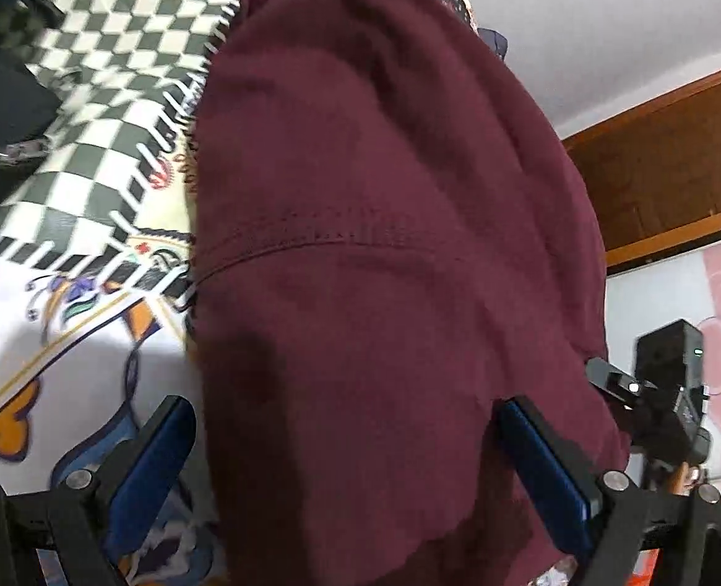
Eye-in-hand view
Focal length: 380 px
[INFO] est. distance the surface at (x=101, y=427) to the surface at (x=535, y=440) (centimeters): 12.5
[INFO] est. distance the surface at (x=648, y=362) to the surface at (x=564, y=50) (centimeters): 169.8
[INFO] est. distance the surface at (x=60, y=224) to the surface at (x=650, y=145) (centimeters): 216.3
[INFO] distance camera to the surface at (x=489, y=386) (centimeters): 11.2
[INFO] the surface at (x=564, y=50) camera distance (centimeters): 128.9
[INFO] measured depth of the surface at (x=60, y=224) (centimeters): 10.2
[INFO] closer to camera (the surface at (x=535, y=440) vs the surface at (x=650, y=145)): surface at (x=535, y=440)
